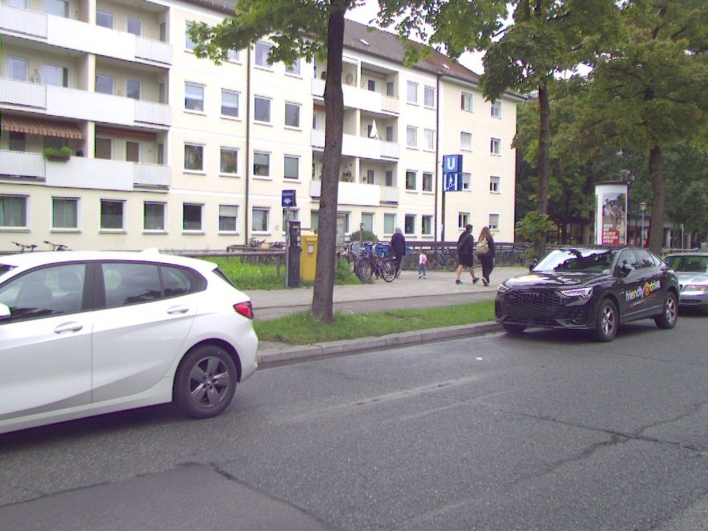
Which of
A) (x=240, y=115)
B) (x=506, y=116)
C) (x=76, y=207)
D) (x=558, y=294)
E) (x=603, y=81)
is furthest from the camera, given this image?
(x=506, y=116)

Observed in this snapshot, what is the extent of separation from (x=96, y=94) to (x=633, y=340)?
25047 mm

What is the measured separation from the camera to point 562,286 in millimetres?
10869

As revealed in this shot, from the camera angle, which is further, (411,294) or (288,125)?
(288,125)

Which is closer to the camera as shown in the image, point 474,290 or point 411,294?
point 411,294

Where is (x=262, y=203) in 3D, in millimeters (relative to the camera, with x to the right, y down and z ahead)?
(-5016, -3251, 35822)

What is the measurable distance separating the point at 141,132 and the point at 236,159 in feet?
17.6

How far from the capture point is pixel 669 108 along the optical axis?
19.4 meters

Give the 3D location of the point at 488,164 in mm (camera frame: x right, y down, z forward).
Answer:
(10385, -7606, 52215)

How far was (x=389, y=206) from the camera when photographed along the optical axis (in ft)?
143

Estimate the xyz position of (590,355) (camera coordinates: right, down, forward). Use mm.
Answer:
(3187, 1175, 9326)

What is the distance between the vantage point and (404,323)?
11.2m

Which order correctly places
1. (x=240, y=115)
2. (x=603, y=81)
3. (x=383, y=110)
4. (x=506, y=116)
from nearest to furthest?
(x=603, y=81)
(x=240, y=115)
(x=383, y=110)
(x=506, y=116)

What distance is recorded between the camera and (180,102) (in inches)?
1247

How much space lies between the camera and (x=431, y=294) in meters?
16.4

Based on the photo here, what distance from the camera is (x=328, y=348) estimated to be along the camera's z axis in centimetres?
931

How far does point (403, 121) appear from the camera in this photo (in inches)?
1746

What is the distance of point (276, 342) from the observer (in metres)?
9.30

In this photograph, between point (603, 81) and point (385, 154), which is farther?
point (385, 154)

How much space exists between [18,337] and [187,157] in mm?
29163

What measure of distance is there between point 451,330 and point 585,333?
2320 millimetres

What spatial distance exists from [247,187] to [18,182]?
39.3 feet

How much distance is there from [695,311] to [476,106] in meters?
37.3
